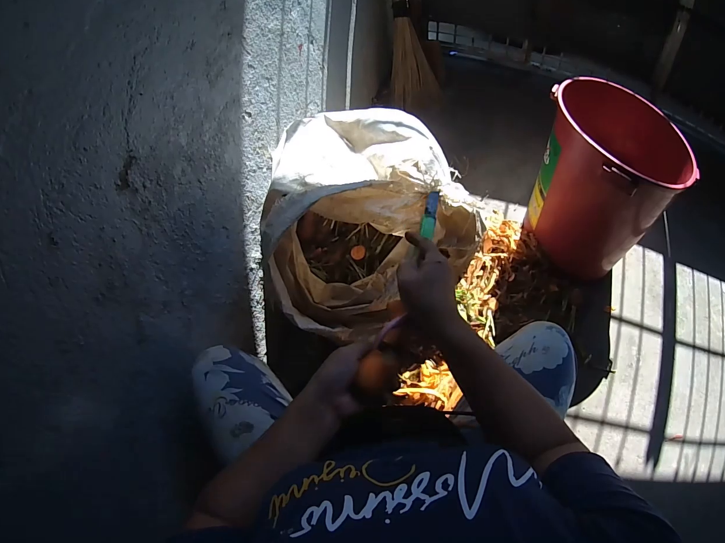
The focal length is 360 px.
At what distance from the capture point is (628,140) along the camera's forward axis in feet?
2.82

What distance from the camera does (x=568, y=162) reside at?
29.70 inches

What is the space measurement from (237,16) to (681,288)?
1.64 meters

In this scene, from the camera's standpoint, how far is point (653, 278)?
1015 millimetres

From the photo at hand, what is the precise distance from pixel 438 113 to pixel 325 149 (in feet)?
3.40

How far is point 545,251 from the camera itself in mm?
1020

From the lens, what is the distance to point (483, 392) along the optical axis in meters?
0.35

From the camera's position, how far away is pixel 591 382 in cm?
88.5

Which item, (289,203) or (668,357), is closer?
(289,203)

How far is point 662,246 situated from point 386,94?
1.38 metres

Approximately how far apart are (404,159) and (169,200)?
44.2 centimetres

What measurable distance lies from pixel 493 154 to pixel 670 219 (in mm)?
867

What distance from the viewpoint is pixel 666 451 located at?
725 millimetres

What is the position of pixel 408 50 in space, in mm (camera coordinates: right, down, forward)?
(213, -1022, 1423)

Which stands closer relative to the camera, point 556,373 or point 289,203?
point 556,373

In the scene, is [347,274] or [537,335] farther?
[347,274]

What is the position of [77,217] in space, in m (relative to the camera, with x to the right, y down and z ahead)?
(-0.363, -0.076, 0.349)

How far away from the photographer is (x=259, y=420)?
478 millimetres

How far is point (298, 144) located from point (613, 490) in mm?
770

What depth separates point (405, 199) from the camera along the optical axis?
619mm

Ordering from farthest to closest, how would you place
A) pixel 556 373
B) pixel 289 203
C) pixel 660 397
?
pixel 660 397 → pixel 289 203 → pixel 556 373

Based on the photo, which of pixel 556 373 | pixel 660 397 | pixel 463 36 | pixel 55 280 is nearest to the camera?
pixel 55 280

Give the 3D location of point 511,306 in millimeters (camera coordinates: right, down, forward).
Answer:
(451, 101, 1021)
